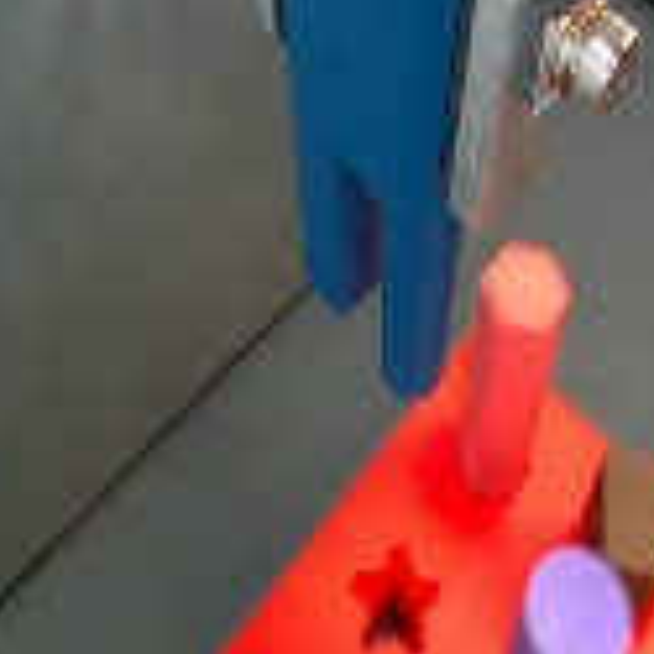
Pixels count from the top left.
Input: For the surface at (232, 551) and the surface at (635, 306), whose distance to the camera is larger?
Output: the surface at (635, 306)
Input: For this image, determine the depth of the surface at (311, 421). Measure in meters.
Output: 0.46 meters
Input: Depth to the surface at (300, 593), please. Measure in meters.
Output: 0.37 meters
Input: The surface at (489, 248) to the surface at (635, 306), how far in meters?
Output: 0.09 meters
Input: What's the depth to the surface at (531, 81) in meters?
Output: 0.11 meters
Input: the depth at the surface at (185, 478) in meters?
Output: 0.45 meters
